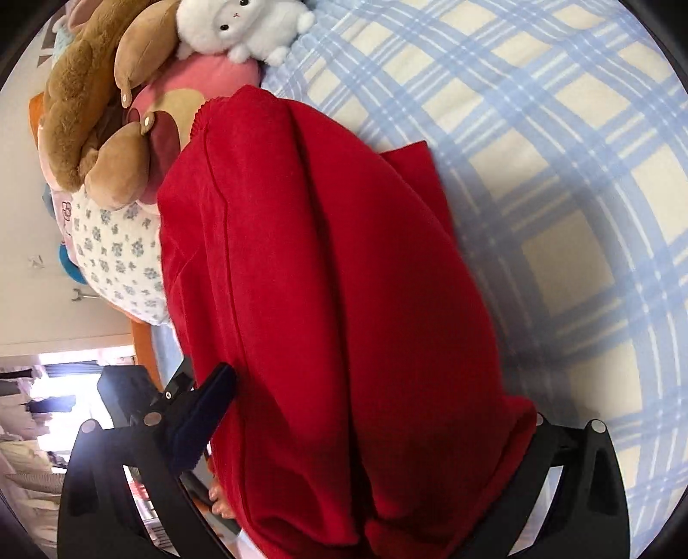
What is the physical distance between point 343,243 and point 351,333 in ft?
0.094

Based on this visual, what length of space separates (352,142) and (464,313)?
7.3 centimetres

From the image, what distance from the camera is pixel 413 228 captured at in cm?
8.1

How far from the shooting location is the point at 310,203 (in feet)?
0.293

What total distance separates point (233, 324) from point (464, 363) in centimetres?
8.7

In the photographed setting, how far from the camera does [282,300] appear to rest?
83 mm

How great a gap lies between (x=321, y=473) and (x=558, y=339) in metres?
0.097

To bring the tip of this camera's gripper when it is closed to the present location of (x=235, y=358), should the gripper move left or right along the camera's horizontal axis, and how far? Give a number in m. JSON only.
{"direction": "left", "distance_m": 0.046}

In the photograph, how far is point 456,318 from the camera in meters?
0.073

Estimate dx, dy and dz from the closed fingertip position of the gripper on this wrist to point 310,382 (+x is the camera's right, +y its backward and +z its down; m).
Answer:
(-0.011, 0.053, -0.007)

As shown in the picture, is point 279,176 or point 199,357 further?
point 199,357

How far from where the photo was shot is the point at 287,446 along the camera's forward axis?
0.266 feet

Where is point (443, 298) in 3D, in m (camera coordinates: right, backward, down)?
(0.030, -0.075, 0.004)

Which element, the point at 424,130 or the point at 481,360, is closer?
the point at 481,360

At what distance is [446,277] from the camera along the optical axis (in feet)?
0.252

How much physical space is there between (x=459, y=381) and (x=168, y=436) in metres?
0.093

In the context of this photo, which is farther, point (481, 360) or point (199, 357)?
point (199, 357)

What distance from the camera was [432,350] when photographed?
0.071 metres

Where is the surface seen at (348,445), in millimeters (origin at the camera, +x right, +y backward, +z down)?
(1, -72, 50)

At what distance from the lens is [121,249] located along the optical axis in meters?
0.411

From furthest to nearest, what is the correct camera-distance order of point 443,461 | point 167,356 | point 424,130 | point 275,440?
point 167,356
point 424,130
point 275,440
point 443,461

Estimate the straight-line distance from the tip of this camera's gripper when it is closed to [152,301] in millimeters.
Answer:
621

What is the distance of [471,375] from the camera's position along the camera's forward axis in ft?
0.223

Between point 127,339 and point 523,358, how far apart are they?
5.513 feet

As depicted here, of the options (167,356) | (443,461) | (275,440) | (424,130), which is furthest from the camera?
(167,356)

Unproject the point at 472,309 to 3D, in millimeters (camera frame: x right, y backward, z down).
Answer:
(40, -75, 8)

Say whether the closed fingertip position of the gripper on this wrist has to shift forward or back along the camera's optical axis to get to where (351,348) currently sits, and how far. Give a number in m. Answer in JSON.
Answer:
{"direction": "back", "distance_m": 0.053}
